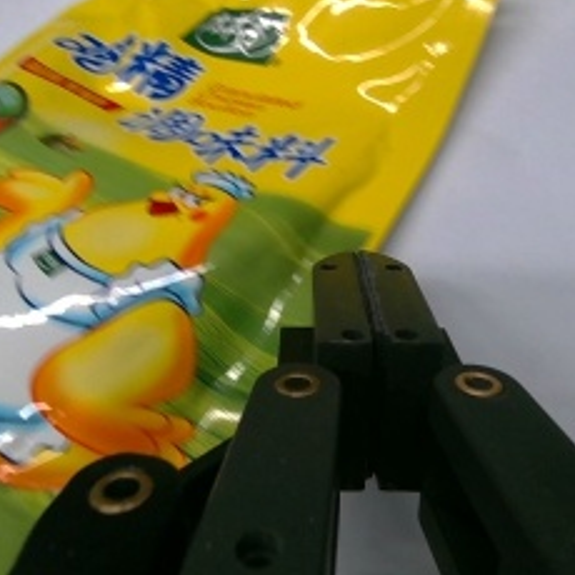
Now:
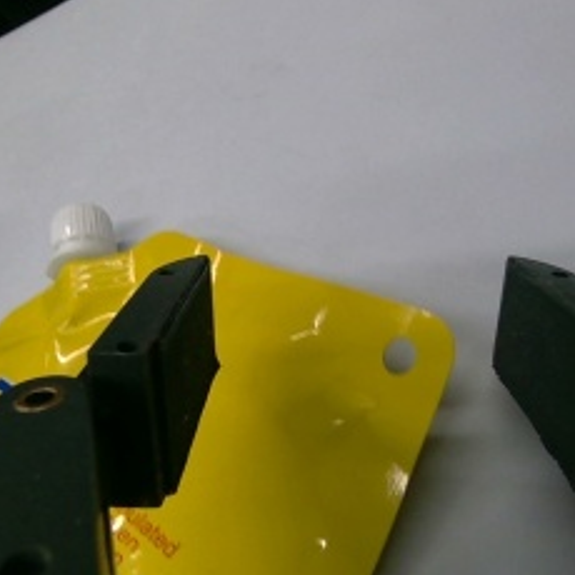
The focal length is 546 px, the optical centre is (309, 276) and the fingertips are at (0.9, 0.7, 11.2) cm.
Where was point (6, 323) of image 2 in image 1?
[79, 8]
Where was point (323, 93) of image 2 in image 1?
out of view
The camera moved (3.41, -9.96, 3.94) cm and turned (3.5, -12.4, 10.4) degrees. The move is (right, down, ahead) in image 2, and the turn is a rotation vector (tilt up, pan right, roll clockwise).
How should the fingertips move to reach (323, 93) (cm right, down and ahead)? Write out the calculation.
In image 1: out of view, so can't triangulate
Depth ≈ 18.4 cm
Right of the camera = (x − centre x) × depth ÷ focal length = (323 − 309) × 18.4 ÷ 546 = 0.5 cm
Down from the camera = (y − centre y) × depth ÷ focal length = (93 − 276) × 18.4 ÷ 546 = -6.2 cm
From the fingertips = (right, down, depth) − fingertips = (0.5, -6.2, 18.4) − (0.9, 0.7, 11.2) = (-0.4, -6.9, 7.2) cm
Between the fingers? no
